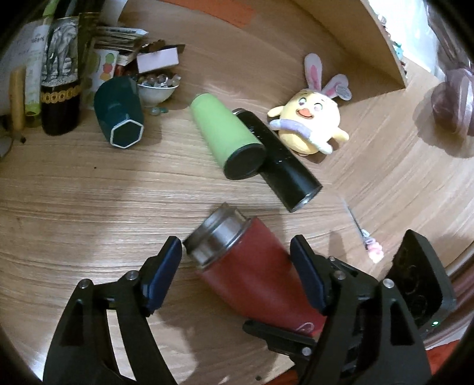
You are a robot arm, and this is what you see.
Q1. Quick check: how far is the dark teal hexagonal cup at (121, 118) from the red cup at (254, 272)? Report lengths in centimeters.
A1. 20.1 cm

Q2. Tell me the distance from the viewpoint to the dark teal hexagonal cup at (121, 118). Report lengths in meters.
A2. 0.163 m

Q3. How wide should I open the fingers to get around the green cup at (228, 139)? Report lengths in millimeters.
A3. 61 mm

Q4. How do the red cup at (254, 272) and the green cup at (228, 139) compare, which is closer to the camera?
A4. The red cup

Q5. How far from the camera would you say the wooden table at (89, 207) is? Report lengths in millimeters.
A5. 130 mm

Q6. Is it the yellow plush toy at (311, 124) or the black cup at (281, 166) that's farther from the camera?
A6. The yellow plush toy

